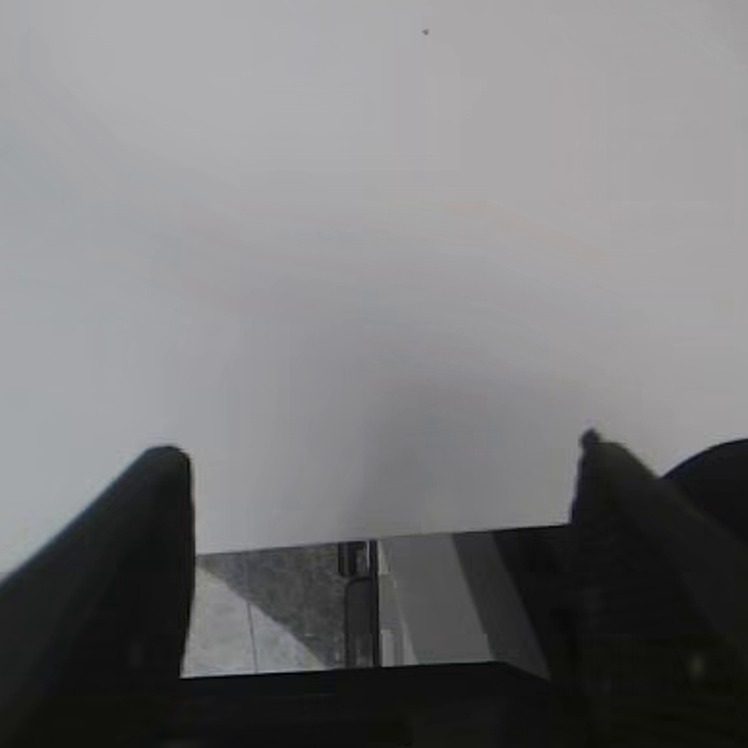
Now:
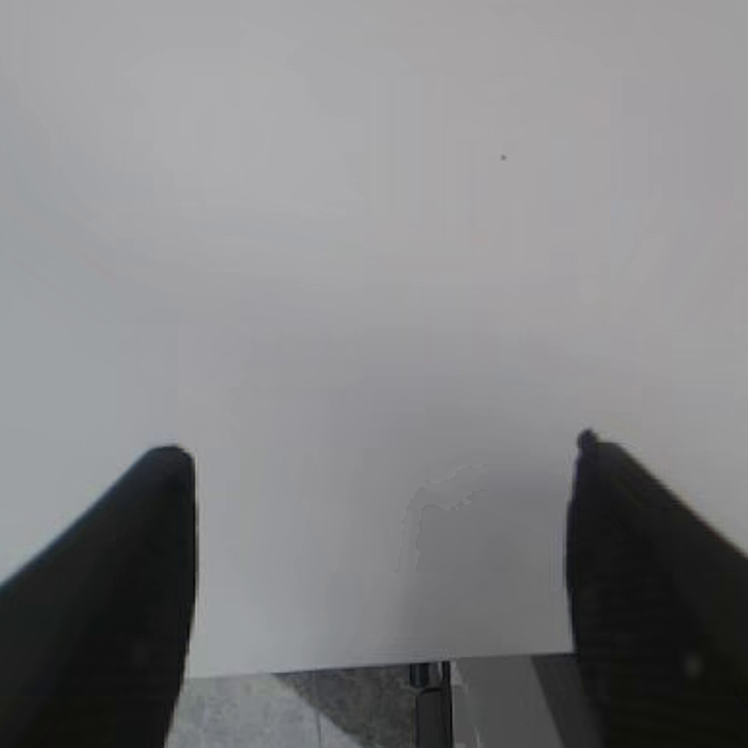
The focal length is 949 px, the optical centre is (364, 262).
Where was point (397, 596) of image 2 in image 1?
[315, 474]
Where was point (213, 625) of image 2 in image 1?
hidden
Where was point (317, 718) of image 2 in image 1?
[249, 609]
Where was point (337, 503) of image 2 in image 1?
[255, 383]
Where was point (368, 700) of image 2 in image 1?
[298, 591]
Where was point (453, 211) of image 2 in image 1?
[375, 85]
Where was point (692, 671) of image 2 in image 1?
on the gripper
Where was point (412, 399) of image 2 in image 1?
[332, 279]
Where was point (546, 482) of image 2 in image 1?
[464, 361]
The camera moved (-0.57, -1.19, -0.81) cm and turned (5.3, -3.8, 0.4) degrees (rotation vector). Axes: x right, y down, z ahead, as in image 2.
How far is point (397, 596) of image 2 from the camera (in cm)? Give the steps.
In image 1: (315, 474)
Lens distortion: small
Corrected for the turn = (315, 474) rotated by (-5.3, 3.8, -0.4) degrees = (379, 568)
Parallax in y = 568 - 596 = -28 px
Pixels from centre = 568 - 262 = 306 px
Depth = (focal length · move down - pixels from centre · move ahead) / parallax = (949 · (-1.19) - 306 · (-0.81)) / (-28) = (-1129.31 - (-247.86)) / (-28) = -881.45 / (-28) = 31.5 cm
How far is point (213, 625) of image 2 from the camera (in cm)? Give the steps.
In image 1: hidden, so can't triangulate
Depth ≈ 32.5 cm
